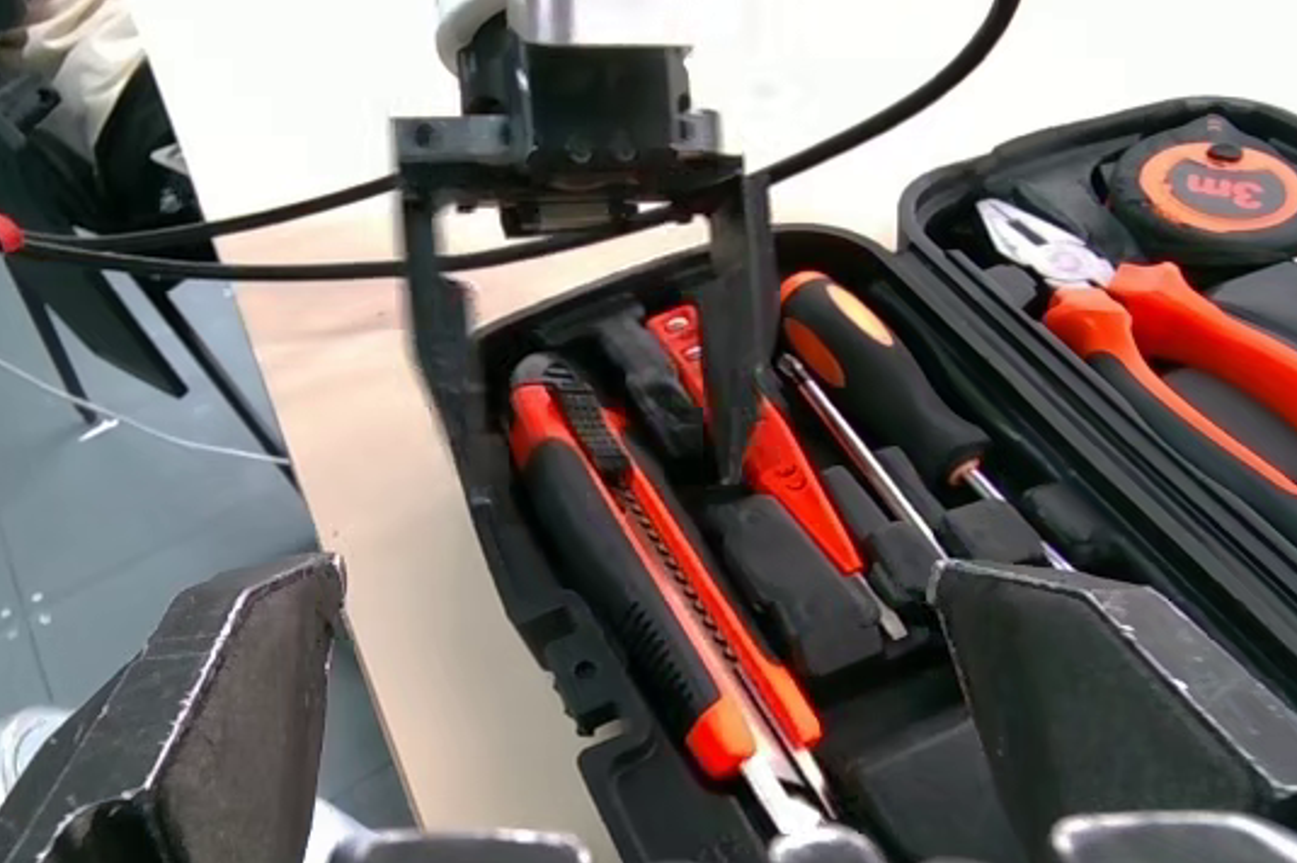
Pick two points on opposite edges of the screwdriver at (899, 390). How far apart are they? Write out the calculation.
Physical span: about 2.1 cm
Edge pixels: (865, 425), (922, 368)
Apparent span = sqrt((922 - 865)^2 + (425 - 368)^2) = 81 px
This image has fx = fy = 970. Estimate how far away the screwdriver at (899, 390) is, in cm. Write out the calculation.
Distance = focal length * physical span / apparent span = 970 * 2.1 / 81 = 25.1 cm
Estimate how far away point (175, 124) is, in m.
0.445
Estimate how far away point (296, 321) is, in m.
0.341
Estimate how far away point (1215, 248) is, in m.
0.270
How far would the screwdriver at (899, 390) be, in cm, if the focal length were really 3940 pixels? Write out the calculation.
Distance = focal length * physical span / apparent span = 3940 * 2.1 / 81 = 102.1 cm
